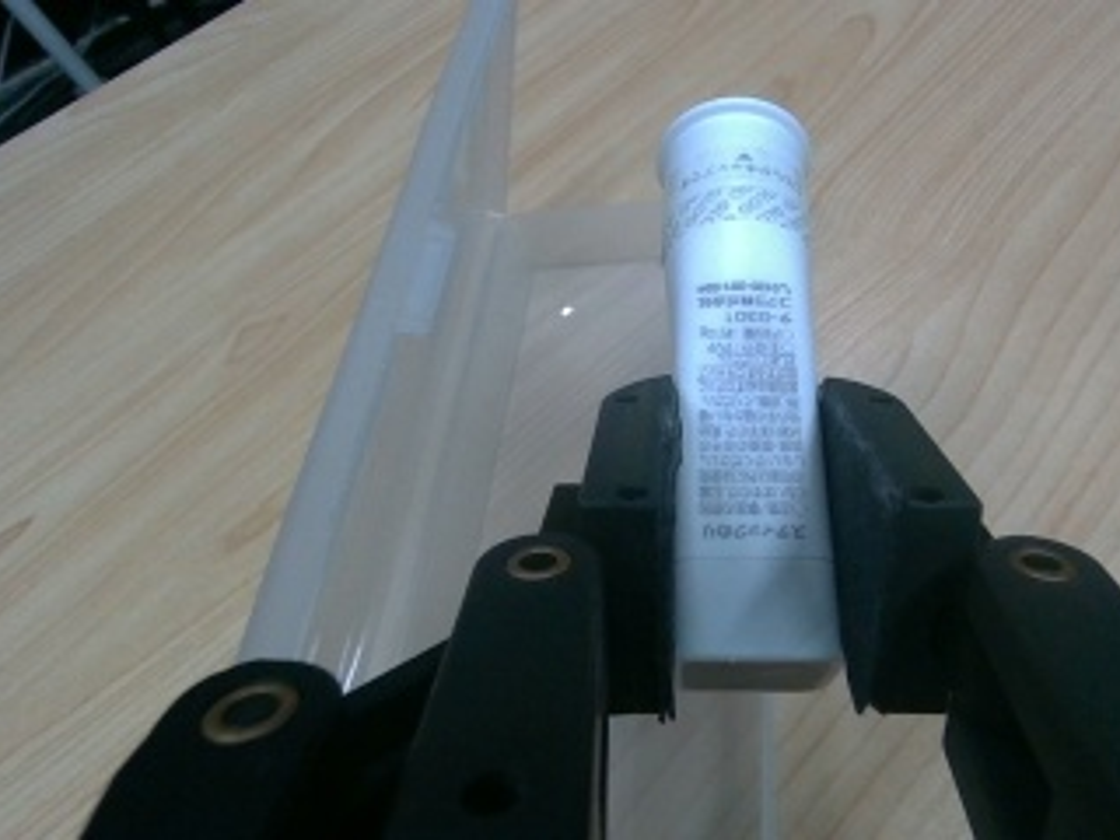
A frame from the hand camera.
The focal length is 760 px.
What distance separates the white tube at pixel (750,404) from the camera? 9.9 centimetres.
Find the true width of the white tube at pixel (750,404). 1.8 centimetres.
